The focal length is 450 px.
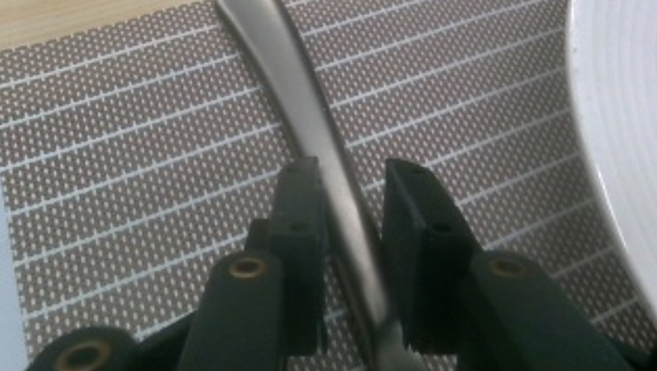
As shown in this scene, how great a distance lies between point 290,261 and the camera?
7.3 cm

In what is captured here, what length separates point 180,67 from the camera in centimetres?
12.4

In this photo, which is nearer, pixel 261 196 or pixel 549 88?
pixel 261 196

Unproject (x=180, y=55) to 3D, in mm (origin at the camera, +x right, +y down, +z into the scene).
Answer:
(-42, -37, 126)

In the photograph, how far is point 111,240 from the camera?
105mm

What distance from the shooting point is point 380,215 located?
100 mm

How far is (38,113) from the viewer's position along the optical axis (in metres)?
0.12

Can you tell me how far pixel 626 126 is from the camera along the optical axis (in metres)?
0.09

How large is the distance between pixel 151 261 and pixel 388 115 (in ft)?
0.24

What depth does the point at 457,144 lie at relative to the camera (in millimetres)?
125

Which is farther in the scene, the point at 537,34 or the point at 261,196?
the point at 537,34

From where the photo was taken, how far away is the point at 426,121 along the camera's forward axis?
0.416ft

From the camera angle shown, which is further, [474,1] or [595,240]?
[474,1]

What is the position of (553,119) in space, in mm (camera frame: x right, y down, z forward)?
(65, -19, 132)

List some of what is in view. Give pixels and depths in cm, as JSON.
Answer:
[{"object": "striped placemat", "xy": [117, 159], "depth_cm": 11.3}, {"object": "metal utensil", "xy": [295, 65], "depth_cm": 10.9}]

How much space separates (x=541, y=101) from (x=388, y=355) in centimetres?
9.0

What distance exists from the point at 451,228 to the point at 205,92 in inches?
3.13

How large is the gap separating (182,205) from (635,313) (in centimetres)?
11.4
